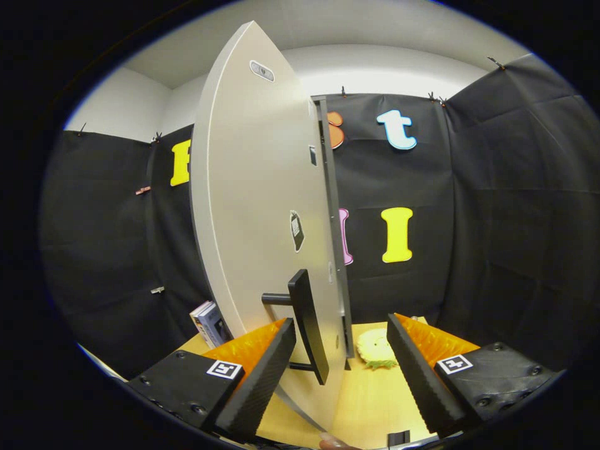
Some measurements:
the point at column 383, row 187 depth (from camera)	36.2 inches.
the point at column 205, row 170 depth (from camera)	4.5 inches.
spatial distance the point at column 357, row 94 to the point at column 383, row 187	25.4 inches.
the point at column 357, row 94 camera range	35.4 inches.
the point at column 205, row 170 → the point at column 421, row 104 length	49.6 inches.
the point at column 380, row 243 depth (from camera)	37.2 inches.
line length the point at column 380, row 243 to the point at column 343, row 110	33.0 inches.
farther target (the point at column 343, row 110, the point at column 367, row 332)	The point at column 343, row 110.
